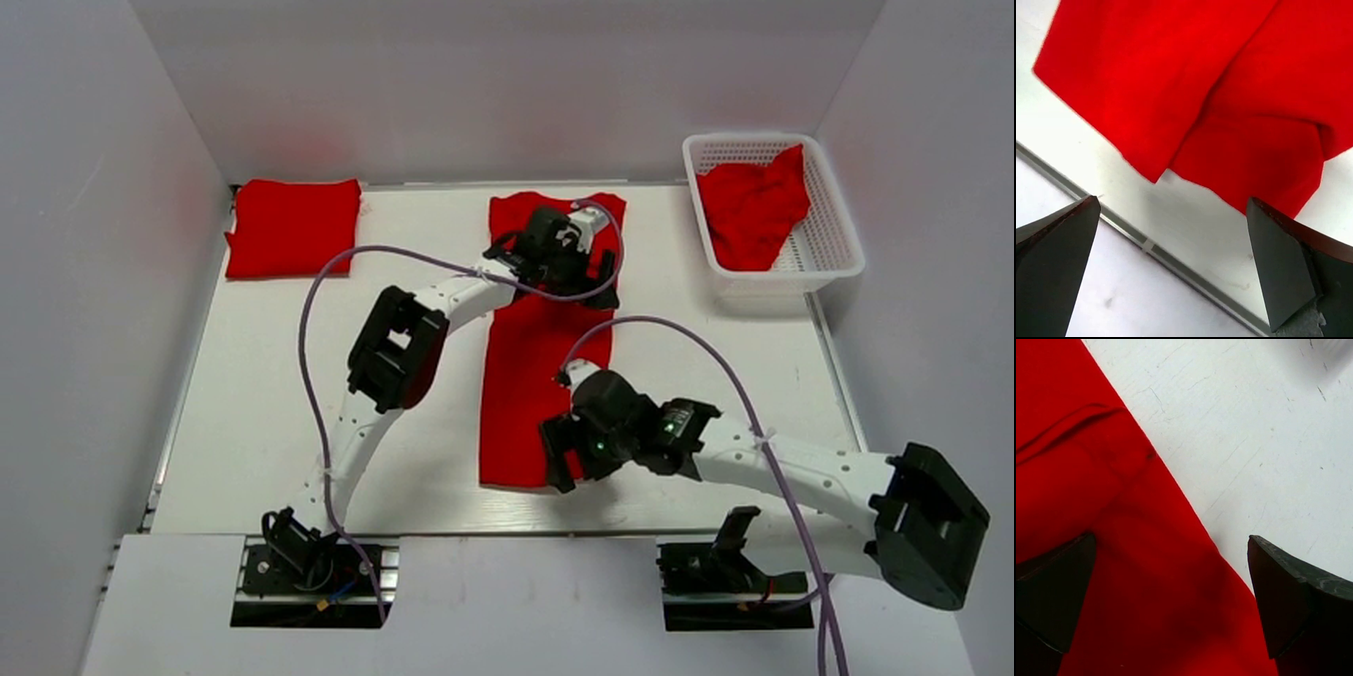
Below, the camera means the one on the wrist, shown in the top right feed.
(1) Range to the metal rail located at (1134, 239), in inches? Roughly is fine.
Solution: The camera is 9 in from the metal rail located at (1134, 239).
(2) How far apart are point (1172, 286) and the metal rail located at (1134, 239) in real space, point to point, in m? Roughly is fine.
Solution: That's roughly 0.05 m.
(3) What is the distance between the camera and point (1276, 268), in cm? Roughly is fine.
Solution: It's 10 cm away.
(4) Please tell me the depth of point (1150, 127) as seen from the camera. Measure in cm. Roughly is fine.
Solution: Approximately 18 cm.
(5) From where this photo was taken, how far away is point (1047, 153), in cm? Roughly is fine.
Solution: I'd say 23 cm.
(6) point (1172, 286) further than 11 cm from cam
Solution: yes
